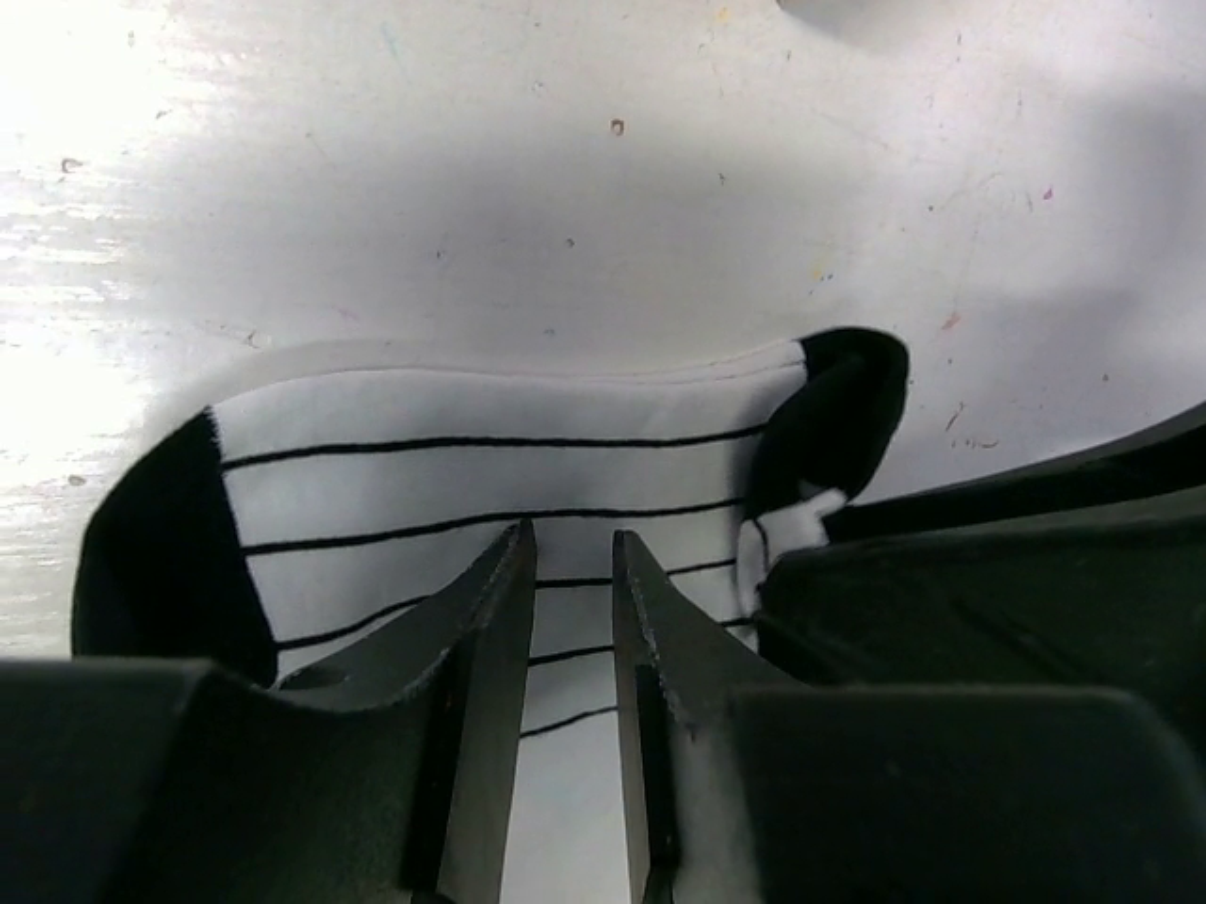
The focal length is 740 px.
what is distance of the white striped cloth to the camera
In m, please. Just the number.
0.134

